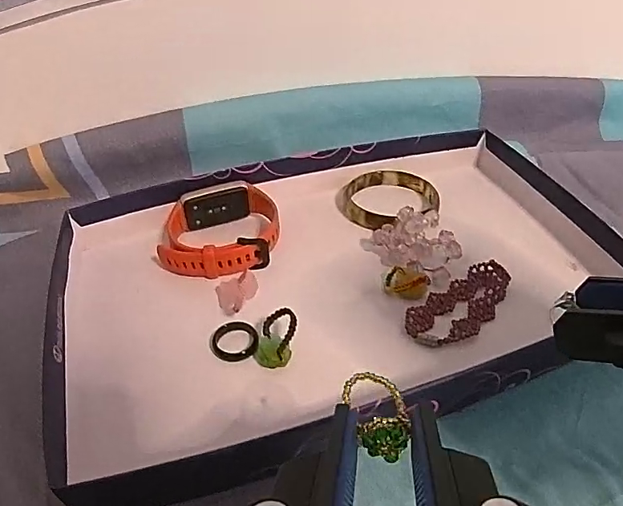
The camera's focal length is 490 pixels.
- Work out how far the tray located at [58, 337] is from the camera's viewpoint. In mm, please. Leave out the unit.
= 205
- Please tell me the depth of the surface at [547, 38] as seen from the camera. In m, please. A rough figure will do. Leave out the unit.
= 0.41
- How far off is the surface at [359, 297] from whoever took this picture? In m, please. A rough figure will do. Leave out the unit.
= 0.25
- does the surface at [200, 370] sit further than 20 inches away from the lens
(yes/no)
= no
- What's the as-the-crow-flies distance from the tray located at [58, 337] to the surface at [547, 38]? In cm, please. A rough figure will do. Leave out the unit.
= 47
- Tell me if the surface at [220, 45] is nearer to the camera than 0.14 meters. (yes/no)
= no
